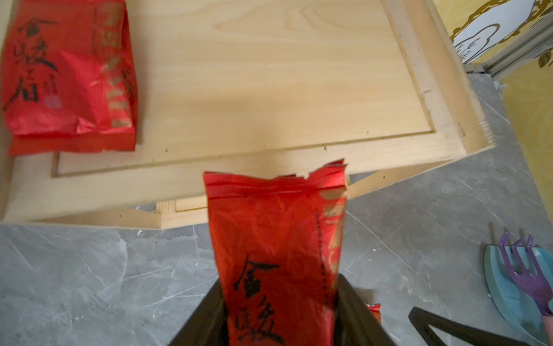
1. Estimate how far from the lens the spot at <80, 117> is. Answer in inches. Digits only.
4.6
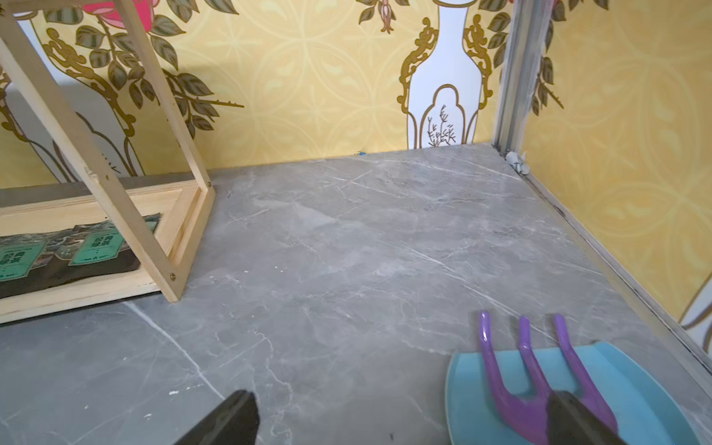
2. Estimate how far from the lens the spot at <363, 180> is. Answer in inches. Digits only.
17.8
